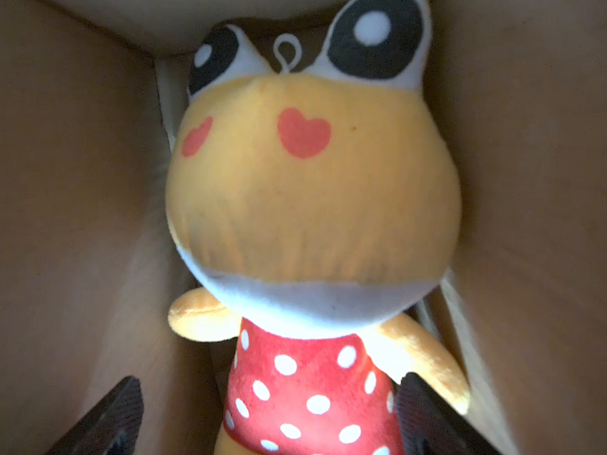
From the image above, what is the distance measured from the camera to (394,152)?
0.291ft

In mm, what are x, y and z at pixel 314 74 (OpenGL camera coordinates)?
(3, 44, -94)

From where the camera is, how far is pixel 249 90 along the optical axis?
0.294 feet

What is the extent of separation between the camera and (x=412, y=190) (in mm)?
91

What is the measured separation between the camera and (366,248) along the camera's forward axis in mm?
89

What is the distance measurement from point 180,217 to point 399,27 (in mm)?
85

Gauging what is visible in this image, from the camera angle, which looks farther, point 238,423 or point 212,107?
point 238,423

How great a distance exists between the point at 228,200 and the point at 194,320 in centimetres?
7.6

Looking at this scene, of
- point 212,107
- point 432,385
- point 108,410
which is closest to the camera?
point 108,410

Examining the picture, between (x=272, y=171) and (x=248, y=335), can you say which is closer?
(x=272, y=171)

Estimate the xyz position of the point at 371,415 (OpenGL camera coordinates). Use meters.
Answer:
(0.025, -0.068, -0.123)

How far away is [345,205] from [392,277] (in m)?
0.024

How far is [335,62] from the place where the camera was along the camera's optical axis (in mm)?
93

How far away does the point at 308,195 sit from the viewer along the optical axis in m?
0.087

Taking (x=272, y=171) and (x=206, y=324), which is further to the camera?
(x=206, y=324)

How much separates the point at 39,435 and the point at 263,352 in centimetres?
7.4

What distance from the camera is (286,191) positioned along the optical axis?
8.7 cm

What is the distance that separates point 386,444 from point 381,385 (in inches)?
0.89

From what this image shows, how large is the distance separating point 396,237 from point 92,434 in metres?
0.091

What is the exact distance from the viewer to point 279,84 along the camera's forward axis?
89 mm

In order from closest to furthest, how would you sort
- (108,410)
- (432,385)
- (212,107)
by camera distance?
1. (108,410)
2. (212,107)
3. (432,385)

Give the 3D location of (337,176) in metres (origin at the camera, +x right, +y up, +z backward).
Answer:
(0.009, 0.013, -0.086)

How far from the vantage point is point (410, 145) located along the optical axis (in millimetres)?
91
